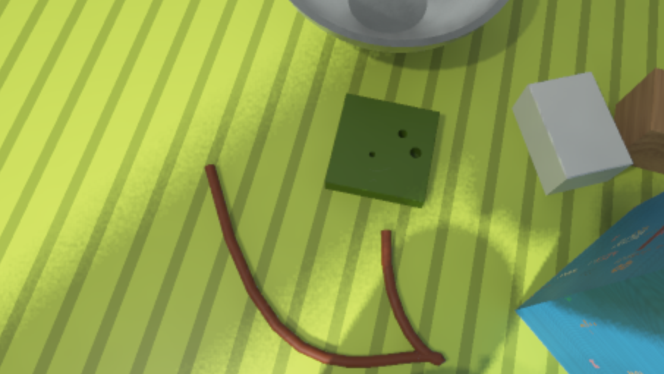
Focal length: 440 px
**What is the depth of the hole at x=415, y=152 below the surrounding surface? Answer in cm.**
about 0.8 centimeters

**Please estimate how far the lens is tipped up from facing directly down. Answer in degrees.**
about 22 deg

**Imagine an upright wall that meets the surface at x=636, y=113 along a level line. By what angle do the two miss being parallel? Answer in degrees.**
about 0 deg

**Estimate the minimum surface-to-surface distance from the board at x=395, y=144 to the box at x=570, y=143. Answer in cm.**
about 5.4 centimeters

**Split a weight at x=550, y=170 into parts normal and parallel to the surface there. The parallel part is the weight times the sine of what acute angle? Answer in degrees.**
about 90 deg

